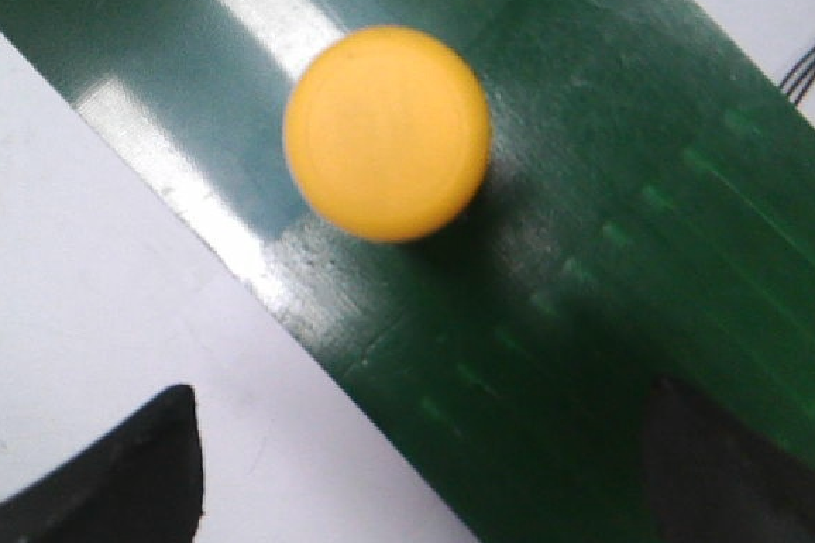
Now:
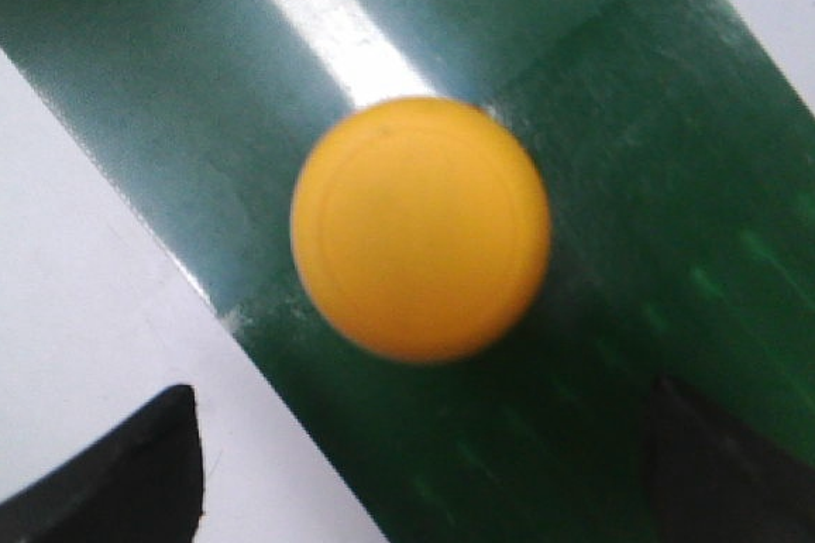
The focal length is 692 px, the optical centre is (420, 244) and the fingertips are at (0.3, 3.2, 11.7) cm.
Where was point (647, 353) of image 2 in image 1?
[614, 265]
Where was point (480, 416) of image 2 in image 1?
[476, 341]
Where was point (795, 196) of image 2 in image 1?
[726, 112]
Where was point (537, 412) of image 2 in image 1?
[526, 331]
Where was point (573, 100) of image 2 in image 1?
[524, 53]
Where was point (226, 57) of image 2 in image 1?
[223, 54]
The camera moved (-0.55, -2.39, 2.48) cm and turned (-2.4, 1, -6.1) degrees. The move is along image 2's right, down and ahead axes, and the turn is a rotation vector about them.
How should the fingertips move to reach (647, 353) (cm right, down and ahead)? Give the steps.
Same point in image 1: (614, 265)
Lens distortion: small
With the camera's turn undone = (614, 265) rotated by (2.4, -1, 6.1) degrees = (599, 256)
Disparity in y = 256 − 353 = -97 px
Pixels from centre = 256 − 244 = 12 px
Depth = (focal length × move down − pixels from centre × move ahead) / disparity = (692 × (-2.39) − 12 × 2.48) / (-97) = (-1653.88 − 29.76) / (-97) = -1683.64 / (-97) = 17.4 cm
Right of the camera = (x − centre x) × depth / focal length = (647 − 420) × 17.4 / 692 = 5.7 cm
Down from the camera = (y − centre y) × depth / focal length = (353 − 244) × 17.4 / 692 = 2.7 cm
Offset = (right, down, depth) − fingertips = (5.7, 2.7, 17.4) − (0.3, 3.2, 11.7) = (5.4, -0.5, 5.7) cm
Would closing now pinch that exact spot? no
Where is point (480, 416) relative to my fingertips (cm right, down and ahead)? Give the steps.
Same point in image 1: (476, 341)
Lens distortion: small
With the camera's turn undone = (476, 341) rotated by (2.4, -1, 6.1) degrees = (455, 316)
Disparity in y = 316 − 416 = -100 px
Pixels from centre = 316 − 244 = 72 px
Depth = (focal length × move down − pixels from centre × move ahead) / disparity = (692 × (-2.39) − 72 × 2.48) / (-100) = (-1653.88 − 178.56) / (-100) = -1832.44 / (-100) = 18.3 cm
Right of the camera = (x − centre x) × depth / focal length = (480 − 420) × 18.3 / 692 = 1.6 cm
Down from the camera = (y − centre y) × depth / focal length = (416 − 244) × 18.3 / 692 = 4.5 cm
Offset = (right, down, depth) − fingertips = (1.6, 4.5, 18.3) − (0.3, 3.2, 11.7) = (1.3, 1.3, 6.6) cm
Would closing now pinch that exact spot? no
